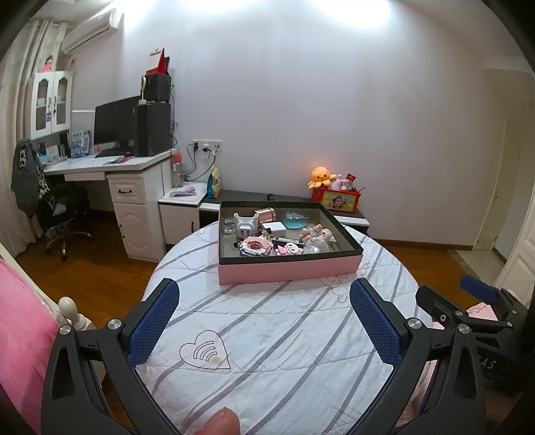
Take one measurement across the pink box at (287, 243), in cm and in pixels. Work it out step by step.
True size ≈ 30.2 cm
Opposite edges: (218, 243), (357, 243)
Apparent size = 357 - 218 = 139 px
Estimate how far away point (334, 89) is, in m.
1.240
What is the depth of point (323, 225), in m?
0.544
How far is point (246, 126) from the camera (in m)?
1.412
